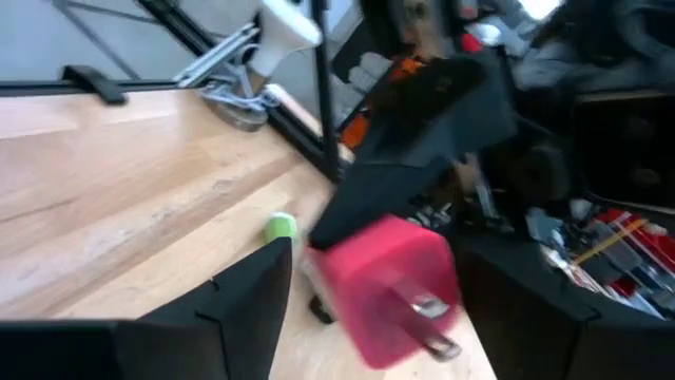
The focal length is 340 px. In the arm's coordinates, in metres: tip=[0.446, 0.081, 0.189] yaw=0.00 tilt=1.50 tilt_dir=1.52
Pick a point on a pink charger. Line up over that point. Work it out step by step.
Pink charger: pixel (387, 276)
Spot straight below the gripper: below the image
Offset right in the image ~ 0.000 m
Offset up in the image ~ -0.017 m (measured in the arm's xy plane; from this camera angle, the point appears above the landing spot)
Image right, in the arm's axes = (cos(yaw), sin(yaw)) = (cos(0.00), sin(0.00)) = (1.000, 0.000)
Image up, in the arm's axes = (-sin(yaw), cos(yaw)) = (0.000, 1.000)
Move = offset right * image right + offset up * image up = 0.000 * (1.000, 0.000) + (-0.017) * (0.000, 1.000) = (0.000, -0.017) m
New position = tip + move = (0.446, 0.081) + (0.000, -0.017) = (0.446, 0.064) m
Distance to move = sqrt(0.000**2 + (-0.017)**2) = 0.017 m
Already lined up (within 0.02 m)? 0.017 < 0.02, so yes
